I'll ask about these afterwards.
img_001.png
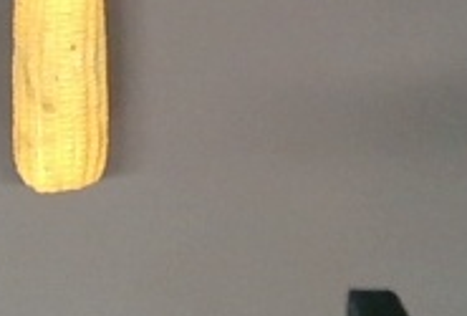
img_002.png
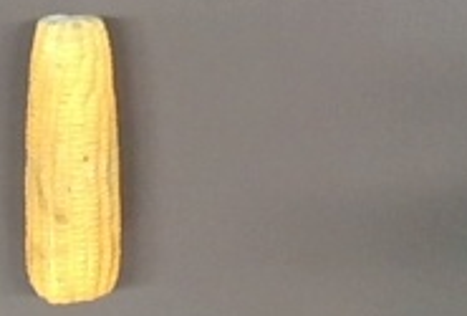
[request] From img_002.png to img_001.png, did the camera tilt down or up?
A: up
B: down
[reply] B: down
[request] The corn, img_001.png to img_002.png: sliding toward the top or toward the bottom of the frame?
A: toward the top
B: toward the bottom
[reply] B: toward the bottom
